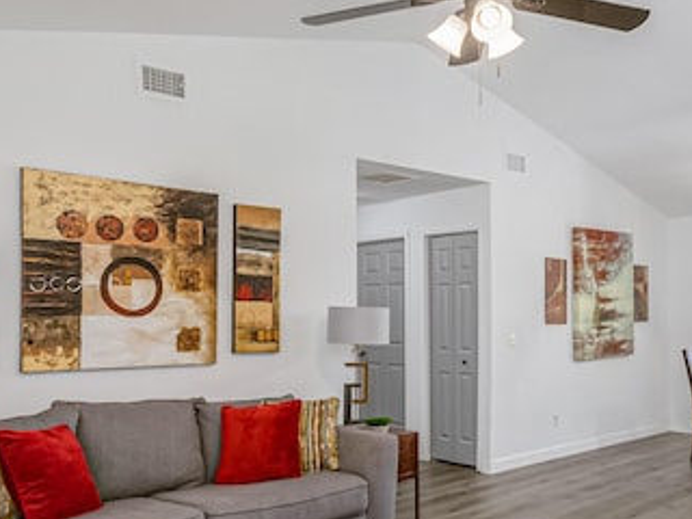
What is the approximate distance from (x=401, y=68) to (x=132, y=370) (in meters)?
2.93

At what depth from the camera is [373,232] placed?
7.13m

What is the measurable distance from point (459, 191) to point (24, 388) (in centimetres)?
388

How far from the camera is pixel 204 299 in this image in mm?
4249

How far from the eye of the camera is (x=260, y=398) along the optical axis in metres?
4.31

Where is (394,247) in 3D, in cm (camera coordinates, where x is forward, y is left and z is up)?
(688, -47, 10)

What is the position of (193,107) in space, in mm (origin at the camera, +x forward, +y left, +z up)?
(4349, 877, 869)

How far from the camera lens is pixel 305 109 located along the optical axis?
4.84 m

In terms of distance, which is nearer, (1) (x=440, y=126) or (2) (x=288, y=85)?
(2) (x=288, y=85)

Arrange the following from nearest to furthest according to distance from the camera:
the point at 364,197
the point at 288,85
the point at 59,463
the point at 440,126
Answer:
the point at 59,463
the point at 288,85
the point at 440,126
the point at 364,197

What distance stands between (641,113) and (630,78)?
23.7 inches

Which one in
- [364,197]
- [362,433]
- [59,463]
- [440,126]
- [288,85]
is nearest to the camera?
[59,463]

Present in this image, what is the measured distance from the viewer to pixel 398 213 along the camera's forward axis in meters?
6.85

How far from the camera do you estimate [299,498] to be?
3.31m

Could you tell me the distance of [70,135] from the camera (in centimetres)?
387

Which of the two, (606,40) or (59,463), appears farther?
(606,40)

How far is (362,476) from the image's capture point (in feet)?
12.0

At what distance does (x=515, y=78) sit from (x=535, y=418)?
2.87 m

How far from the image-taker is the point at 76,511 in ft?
9.73

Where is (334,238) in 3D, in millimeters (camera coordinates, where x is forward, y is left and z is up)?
(4908, 74, 127)

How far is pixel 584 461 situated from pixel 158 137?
14.7ft

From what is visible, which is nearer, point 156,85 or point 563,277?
point 156,85

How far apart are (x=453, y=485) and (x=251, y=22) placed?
3553 millimetres
